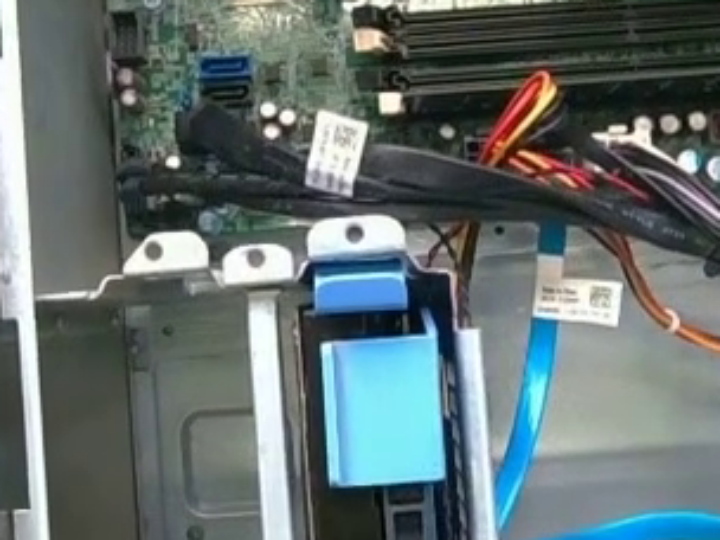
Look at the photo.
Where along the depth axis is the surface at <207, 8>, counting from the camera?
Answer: 31.2cm
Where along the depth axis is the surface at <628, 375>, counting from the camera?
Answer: 32.5cm
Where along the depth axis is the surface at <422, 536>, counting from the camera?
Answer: 17.3cm
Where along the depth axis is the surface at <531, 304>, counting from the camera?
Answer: 32.3cm
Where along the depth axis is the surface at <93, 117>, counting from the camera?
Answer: 27.7cm
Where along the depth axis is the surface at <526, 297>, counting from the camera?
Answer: 32.3cm
